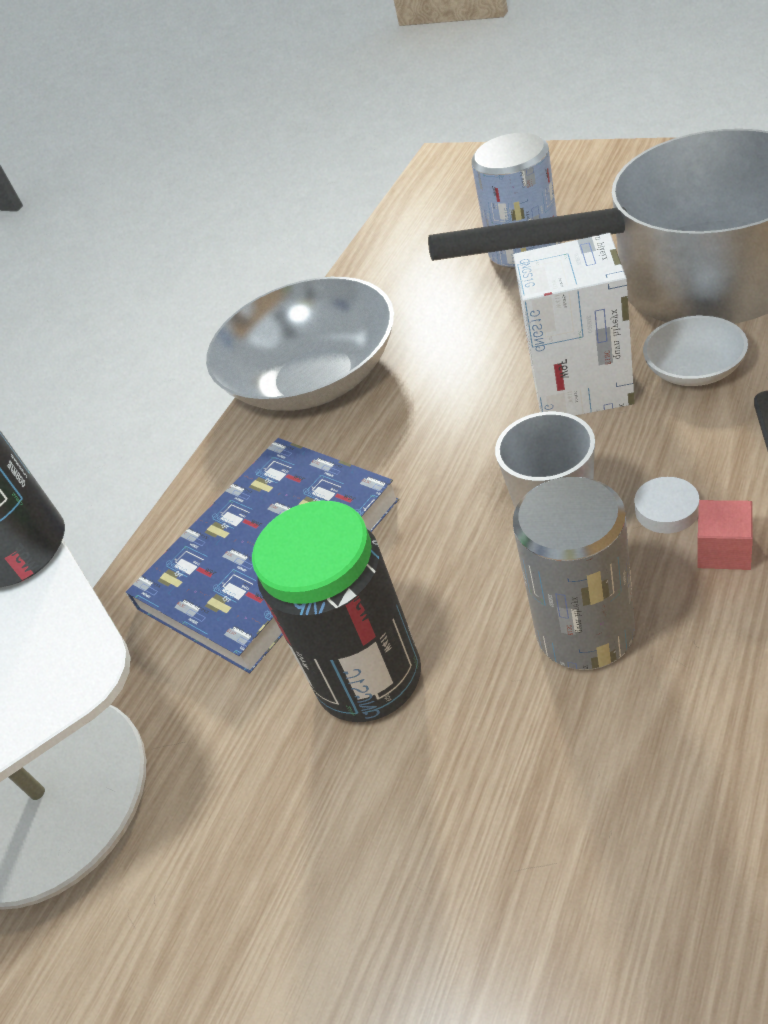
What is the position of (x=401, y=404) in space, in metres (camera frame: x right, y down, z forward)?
(0.016, -0.097, 0.852)

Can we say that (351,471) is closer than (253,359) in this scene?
Yes

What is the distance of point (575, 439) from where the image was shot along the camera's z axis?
25.75 inches

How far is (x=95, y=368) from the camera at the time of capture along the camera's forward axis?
7.973 ft

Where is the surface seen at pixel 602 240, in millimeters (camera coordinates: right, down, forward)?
(170, -211, 732)

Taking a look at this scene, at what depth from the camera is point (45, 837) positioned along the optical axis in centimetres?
62.3

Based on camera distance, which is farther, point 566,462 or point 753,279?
point 753,279

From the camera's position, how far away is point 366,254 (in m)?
1.043

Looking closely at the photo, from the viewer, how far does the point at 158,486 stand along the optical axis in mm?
2044

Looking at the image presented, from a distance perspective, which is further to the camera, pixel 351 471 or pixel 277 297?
pixel 277 297

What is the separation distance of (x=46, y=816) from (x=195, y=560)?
8.46 inches

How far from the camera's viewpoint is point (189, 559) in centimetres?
74.7

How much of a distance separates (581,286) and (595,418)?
0.410 ft

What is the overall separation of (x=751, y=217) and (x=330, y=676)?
62.8cm

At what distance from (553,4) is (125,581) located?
327.3cm

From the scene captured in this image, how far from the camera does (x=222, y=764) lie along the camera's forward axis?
63.8cm

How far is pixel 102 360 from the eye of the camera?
244.8 centimetres
